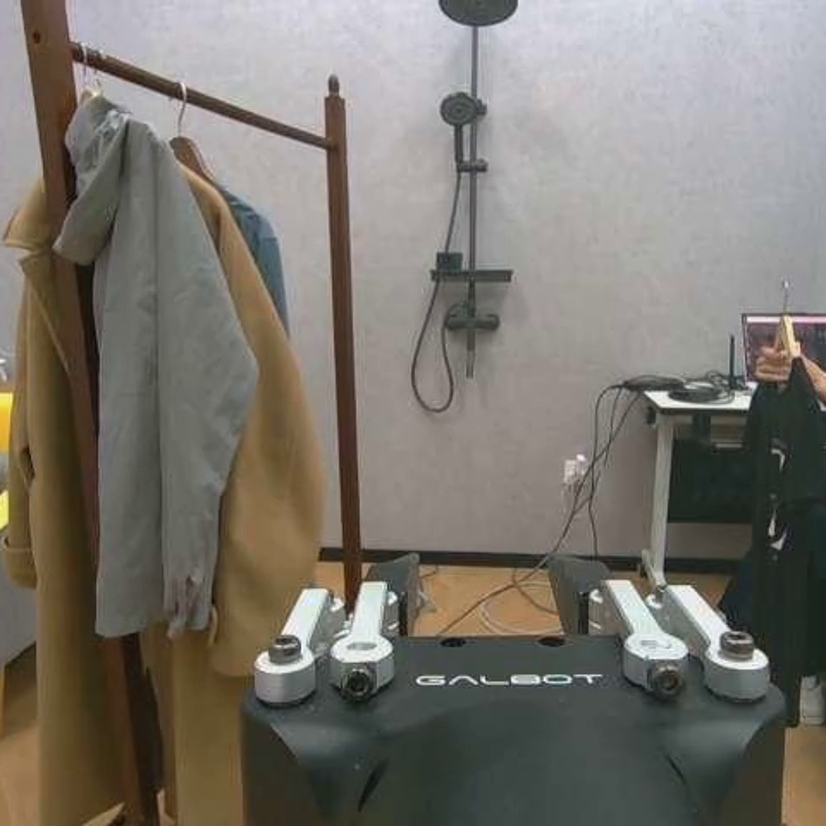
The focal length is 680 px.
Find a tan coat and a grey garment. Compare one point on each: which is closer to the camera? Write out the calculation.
Tan coat: pixel (271, 517), depth ≈ 91.0 cm
Grey garment: pixel (179, 370), depth ≈ 78.1 cm
Comparison: 78.1 < 91.0
Closer: grey garment
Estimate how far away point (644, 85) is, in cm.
223.3
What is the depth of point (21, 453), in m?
1.09
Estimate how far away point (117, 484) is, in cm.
83.1
